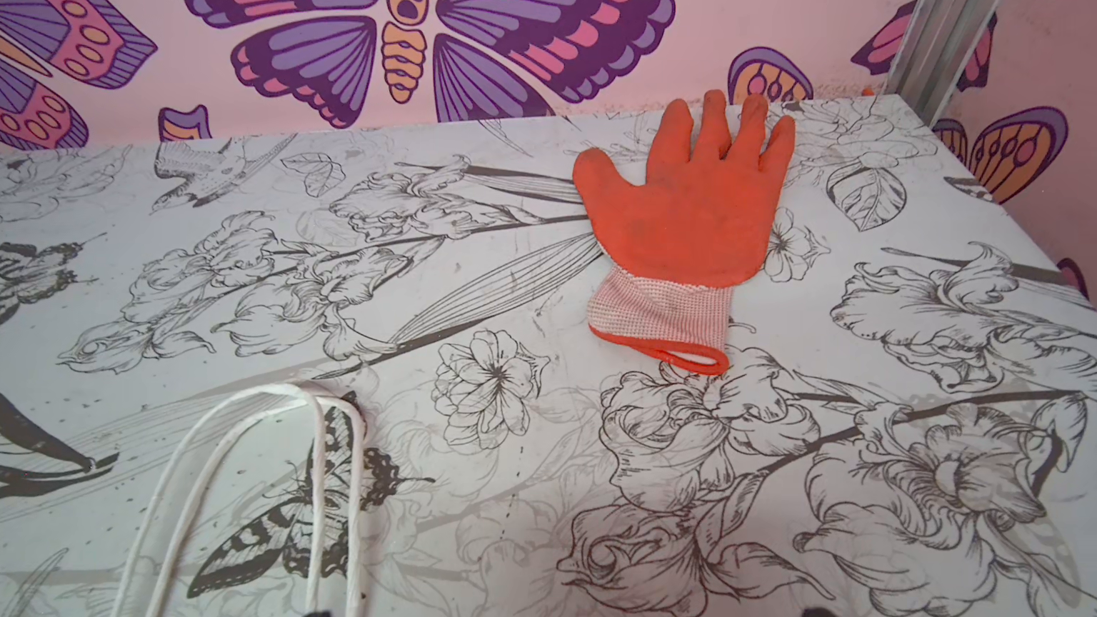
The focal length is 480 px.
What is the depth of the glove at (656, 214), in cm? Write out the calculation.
Actual size: about 11.1 cm
Edges: (581, 194), (768, 244)
Size in pixels = sqrt((768 - 581)^2 + (244 - 194)^2) = 194 px
Distance from the camera = focal length * actual size / size in pixels = 480 * 11.1 / 194 = 27.5 cm
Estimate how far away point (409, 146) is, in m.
0.360
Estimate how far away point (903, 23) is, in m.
0.354
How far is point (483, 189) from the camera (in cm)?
32.3
